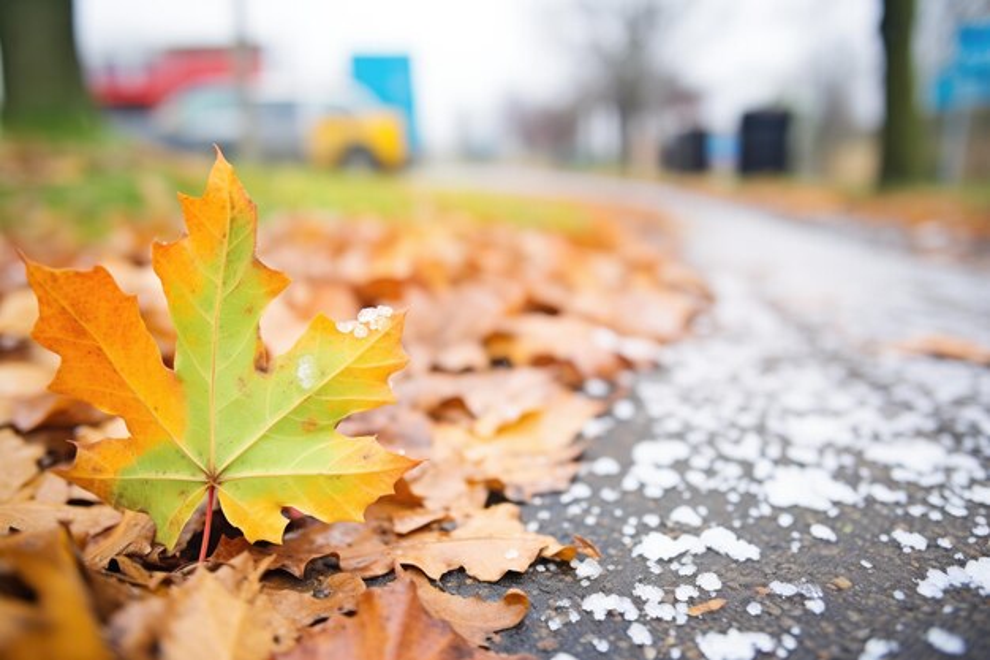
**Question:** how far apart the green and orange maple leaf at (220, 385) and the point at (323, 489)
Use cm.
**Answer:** That's roughly 4.9 cm.

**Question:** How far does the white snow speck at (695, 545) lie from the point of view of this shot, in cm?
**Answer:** The camera is 29.4 cm from the white snow speck at (695, 545).

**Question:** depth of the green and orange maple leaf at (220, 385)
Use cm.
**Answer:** Around 27.9 cm.

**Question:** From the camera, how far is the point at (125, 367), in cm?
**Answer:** Its depth is about 27.5 cm.

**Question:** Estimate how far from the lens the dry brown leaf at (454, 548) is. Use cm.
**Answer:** About 29.0 cm.

